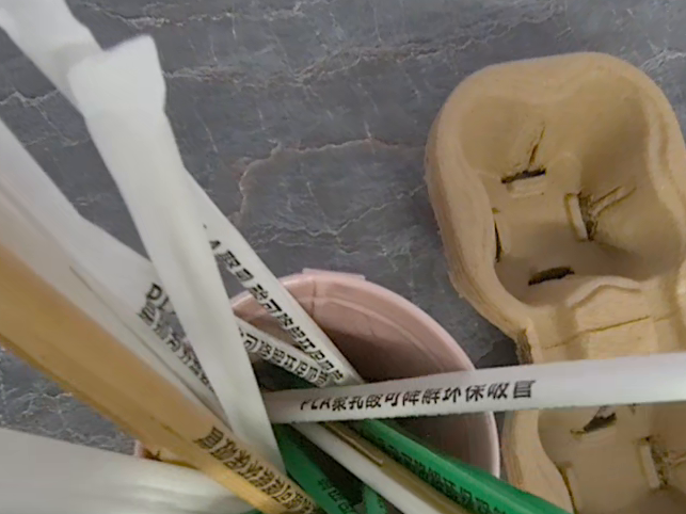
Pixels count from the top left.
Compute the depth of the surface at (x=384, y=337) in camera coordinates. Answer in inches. 8.1 inches
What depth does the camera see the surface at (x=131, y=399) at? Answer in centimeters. 13.3 centimeters
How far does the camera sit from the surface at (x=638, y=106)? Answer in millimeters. 296 millimeters
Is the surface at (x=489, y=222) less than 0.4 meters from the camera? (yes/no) yes
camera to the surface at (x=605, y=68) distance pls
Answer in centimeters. 29.5 centimeters
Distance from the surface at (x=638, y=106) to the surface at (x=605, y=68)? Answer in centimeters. 2.0 centimeters
